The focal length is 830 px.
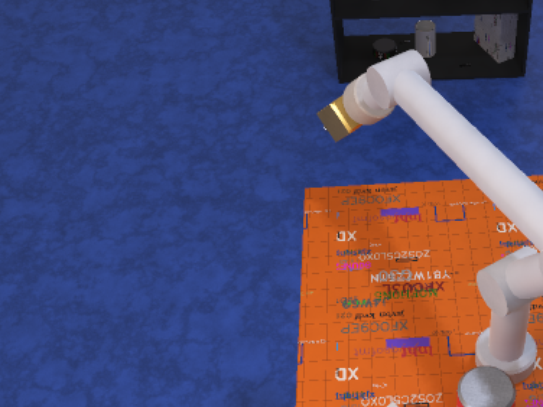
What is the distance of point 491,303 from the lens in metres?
1.023

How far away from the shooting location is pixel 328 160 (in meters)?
2.631

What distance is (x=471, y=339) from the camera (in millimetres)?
1184

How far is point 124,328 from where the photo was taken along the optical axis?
2.293 meters

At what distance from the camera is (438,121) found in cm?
106.8

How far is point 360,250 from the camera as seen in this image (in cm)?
133.5
